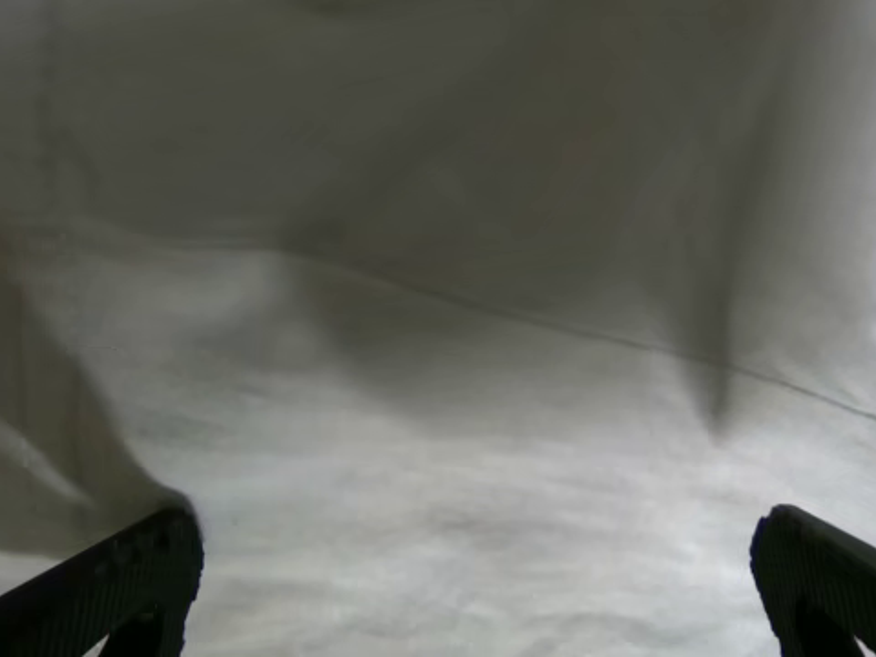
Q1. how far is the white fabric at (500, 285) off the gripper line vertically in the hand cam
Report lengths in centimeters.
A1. 3.8 up

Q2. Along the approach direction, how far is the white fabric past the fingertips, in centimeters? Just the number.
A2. 1.6

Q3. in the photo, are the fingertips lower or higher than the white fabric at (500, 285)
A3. lower

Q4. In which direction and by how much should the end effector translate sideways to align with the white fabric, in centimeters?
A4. 0.4 right

